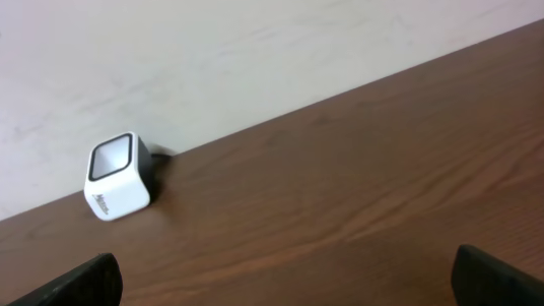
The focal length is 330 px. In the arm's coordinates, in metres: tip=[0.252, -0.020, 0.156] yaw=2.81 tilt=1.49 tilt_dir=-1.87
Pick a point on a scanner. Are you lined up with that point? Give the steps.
Scanner: at (118, 177)
Where the gripper would land if it went straight down: below the image
Error right in the image ≈ -0.281 m
Error up in the image ≈ 0.332 m
Image right, in the arm's axes = (cos(yaw), sin(yaw)) = (cos(2.81), sin(2.81)) = (-0.946, 0.326)
Image up, in the arm's axes = (-sin(yaw), cos(yaw)) = (-0.326, -0.946)
Move = error right × image right + error up × image up = -0.281 × (-0.946, 0.326) + 0.332 × (-0.326, -0.946) = (0.158, -0.406) m
New position = tip + move = (0.252, -0.020) + (0.158, -0.406) = (0.410, -0.426) m
Length of the move = √(0.158² + (-0.406)²) = 0.436 m
Lined up (within 0.02 m)? 0.436 ≥ 0.02, so no
